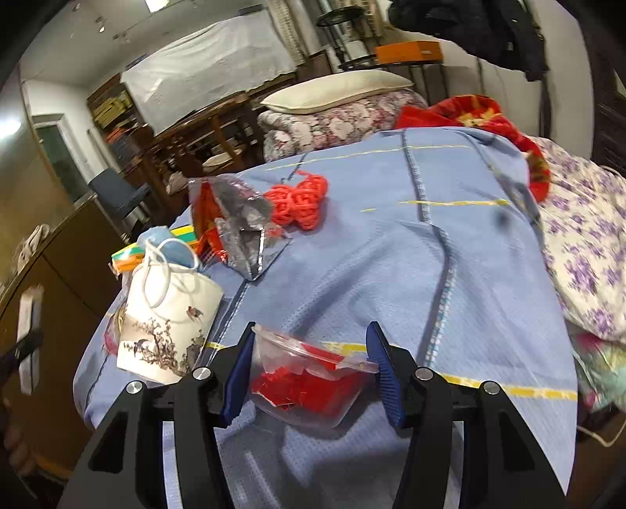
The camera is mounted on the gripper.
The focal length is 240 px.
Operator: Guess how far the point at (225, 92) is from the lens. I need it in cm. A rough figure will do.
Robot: I'd say 220 cm.
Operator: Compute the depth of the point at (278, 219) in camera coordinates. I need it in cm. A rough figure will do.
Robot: 22 cm from the camera.
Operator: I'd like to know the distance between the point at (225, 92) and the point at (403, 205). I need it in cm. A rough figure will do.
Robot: Just about 309 cm.
